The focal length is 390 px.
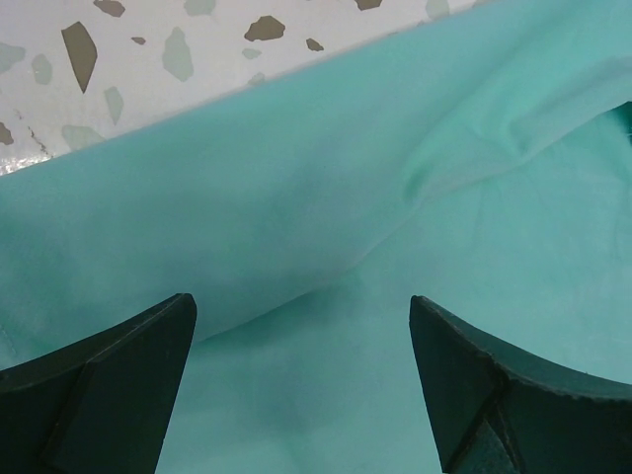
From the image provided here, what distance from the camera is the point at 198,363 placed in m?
0.183

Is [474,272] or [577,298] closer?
[474,272]

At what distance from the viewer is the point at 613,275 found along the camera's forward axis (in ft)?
0.837

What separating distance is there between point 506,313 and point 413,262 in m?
0.073

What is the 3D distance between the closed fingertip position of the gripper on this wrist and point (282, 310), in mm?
47

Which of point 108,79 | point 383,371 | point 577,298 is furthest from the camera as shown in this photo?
point 577,298

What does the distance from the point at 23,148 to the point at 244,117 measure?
0.091 m

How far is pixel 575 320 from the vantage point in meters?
0.250

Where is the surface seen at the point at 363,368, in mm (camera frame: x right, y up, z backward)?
(22, -70, -208)

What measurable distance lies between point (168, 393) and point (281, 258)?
0.084 metres

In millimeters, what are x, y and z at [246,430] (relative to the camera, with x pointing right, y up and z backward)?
(-38, -96, -193)

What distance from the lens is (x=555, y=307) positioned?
0.243m

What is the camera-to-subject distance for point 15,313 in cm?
16.0

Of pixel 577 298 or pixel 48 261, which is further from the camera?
pixel 577 298

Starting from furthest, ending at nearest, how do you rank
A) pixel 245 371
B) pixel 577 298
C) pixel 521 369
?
pixel 577 298 → pixel 245 371 → pixel 521 369

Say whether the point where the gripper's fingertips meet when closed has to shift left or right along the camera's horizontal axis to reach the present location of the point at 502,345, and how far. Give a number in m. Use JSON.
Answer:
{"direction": "right", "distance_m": 0.053}

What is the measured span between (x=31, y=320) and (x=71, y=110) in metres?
0.091

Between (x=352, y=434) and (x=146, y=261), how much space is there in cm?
14.1

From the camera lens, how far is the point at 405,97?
20.0 cm

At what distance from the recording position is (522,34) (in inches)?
8.51

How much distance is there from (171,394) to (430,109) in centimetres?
18.0

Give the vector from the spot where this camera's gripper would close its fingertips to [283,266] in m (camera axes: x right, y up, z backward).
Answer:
(-0.011, 0.012, -0.042)

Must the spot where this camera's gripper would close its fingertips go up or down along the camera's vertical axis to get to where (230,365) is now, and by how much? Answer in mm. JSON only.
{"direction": "down", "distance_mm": 37}

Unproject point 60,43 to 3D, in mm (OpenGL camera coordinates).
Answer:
(-106, 80, -155)

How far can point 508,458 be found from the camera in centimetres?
7.2

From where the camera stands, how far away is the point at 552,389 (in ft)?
0.207

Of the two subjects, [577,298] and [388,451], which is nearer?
[388,451]
